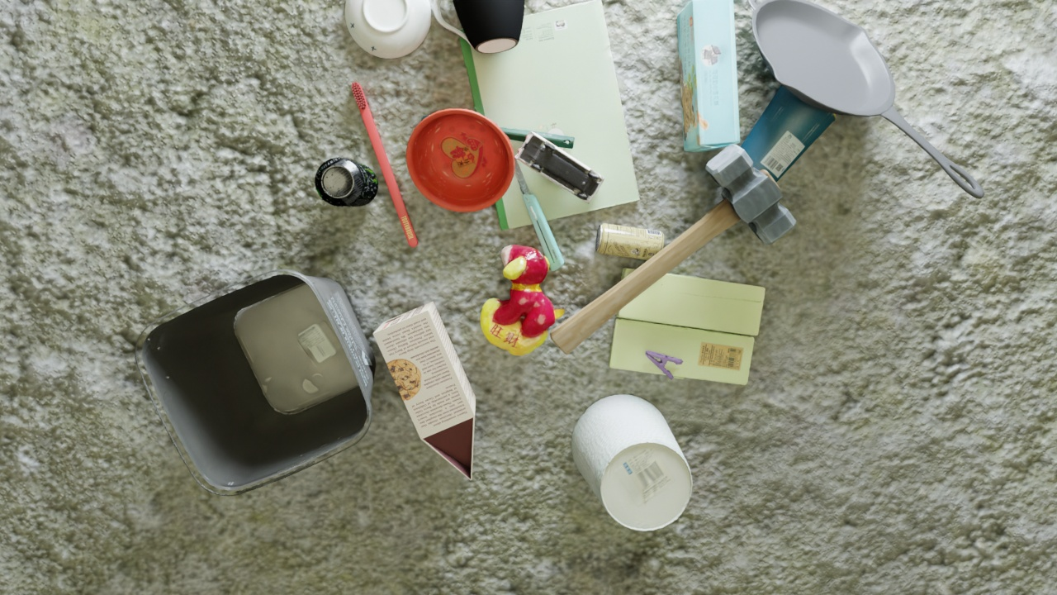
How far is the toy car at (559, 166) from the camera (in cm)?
92.6
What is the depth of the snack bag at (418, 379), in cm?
93.2
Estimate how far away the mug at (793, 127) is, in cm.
93.0
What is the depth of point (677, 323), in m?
0.965
